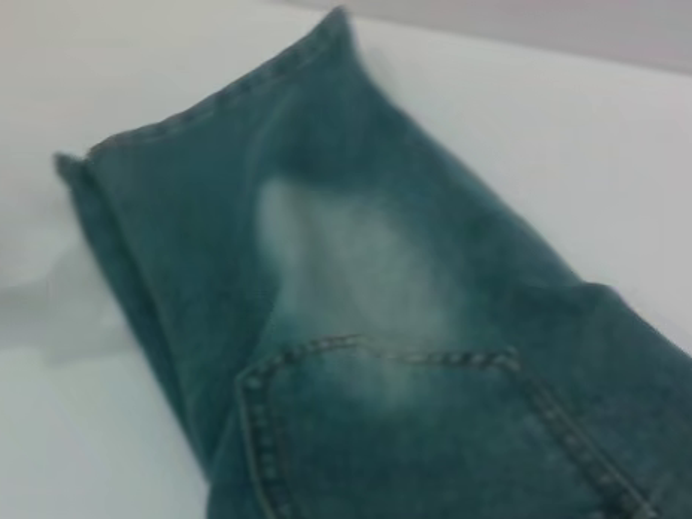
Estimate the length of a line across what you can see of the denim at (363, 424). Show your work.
Actual size ≈ 18.2 cm
Edge pixels: (210, 486), (637, 316)
Apparent size = sqrt((637 - 210)^2 + (486 - 316)^2) = 460 px
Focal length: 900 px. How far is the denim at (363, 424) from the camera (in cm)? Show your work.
Distance = focal length * actual size / apparent size = 900 * 18.2 / 460 = 35.6 cm
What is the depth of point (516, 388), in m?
0.36
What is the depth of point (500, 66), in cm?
49.8
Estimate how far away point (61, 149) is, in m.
0.58
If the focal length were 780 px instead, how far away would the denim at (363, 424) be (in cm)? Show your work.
Distance = focal length * actual size / apparent size = 780 * 18.2 / 460 = 30.9 cm
